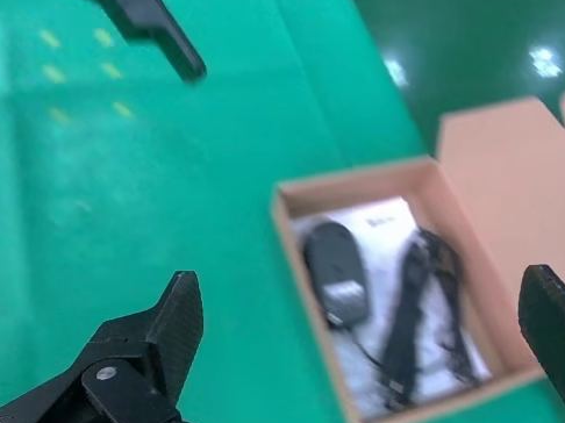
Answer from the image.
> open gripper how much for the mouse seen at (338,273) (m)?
0.055 m
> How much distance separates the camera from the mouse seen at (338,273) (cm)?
49.1 cm
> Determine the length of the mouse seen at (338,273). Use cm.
10.4 cm
